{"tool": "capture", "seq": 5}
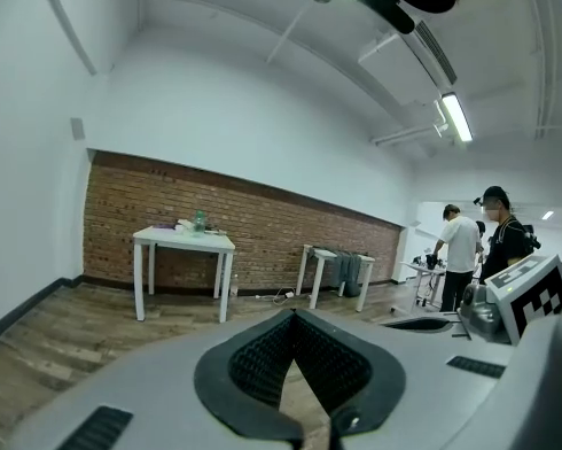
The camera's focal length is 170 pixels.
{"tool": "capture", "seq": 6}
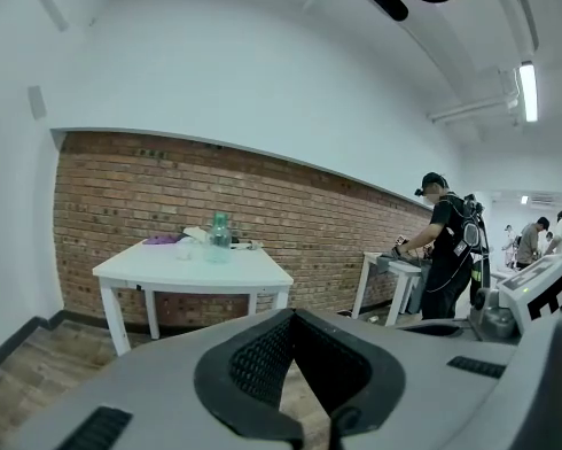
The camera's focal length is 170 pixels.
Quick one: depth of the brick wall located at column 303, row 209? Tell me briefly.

Estimated at 1.40 m.

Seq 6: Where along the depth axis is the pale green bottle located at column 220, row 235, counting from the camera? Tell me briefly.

It's 0.80 m away.

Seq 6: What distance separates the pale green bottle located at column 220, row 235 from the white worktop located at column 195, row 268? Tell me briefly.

Somewhere around 0.18 m.

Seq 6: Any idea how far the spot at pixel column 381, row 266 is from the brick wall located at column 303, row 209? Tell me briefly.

Roughly 0.89 m.

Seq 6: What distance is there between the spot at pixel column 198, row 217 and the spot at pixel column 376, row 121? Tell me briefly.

It's about 1.82 m.

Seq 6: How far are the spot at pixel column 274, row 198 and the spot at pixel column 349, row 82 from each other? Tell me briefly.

They're about 1.32 m apart.

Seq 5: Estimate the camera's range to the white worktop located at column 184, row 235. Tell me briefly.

The depth is 1.44 m.

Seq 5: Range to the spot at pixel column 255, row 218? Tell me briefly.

About 2.12 m.

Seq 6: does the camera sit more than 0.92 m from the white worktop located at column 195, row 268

No

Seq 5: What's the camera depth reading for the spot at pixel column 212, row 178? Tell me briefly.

1.86 m or so.

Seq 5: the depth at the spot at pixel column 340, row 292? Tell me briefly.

Roughly 2.60 m from the viewpoint.

